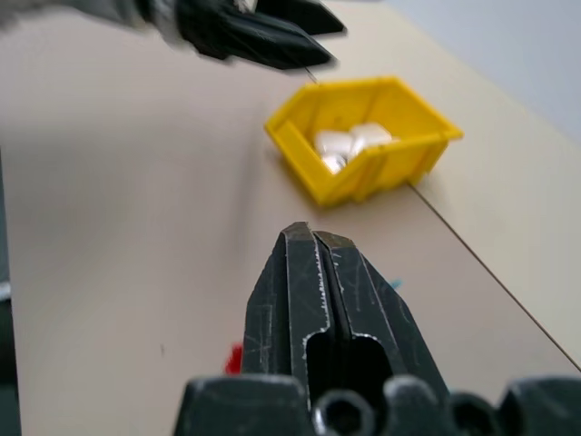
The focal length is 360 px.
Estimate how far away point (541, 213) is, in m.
0.437
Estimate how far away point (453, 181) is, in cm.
44.4
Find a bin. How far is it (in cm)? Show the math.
Position in the image: (333, 104)
Opposite edges: (311, 83), (404, 183)
Size in pixels = √((404 - 311)² + (183 - 83)²) = 137 px
Actual size ≈ 14.2 cm
Distance from the camera = focal length × actual size / size in pixels = 360 × 14.2 / 137 = 37.3 cm
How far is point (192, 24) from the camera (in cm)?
24.5
